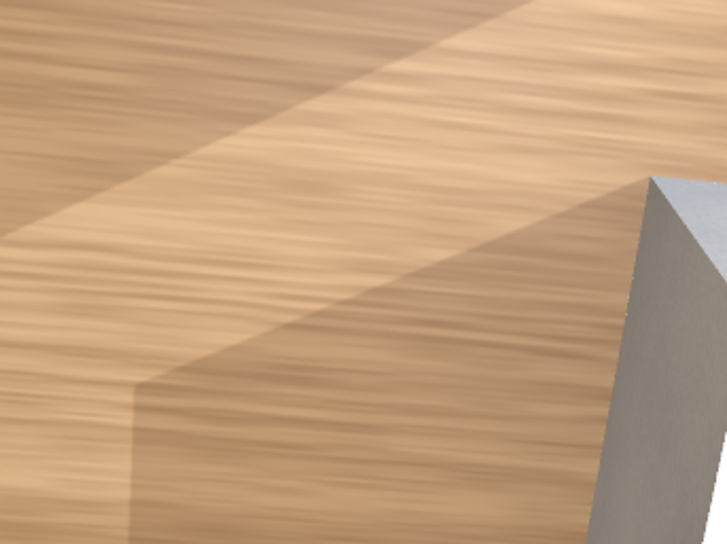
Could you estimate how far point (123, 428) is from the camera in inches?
6.29

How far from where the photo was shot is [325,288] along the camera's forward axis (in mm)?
150

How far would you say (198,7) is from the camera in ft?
0.446

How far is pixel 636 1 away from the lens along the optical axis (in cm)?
13.2

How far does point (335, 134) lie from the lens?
141 millimetres

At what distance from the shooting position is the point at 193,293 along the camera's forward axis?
0.151 metres

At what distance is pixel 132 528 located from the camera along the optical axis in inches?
6.54

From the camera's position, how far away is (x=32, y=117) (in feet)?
0.468

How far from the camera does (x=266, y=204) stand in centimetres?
14.6
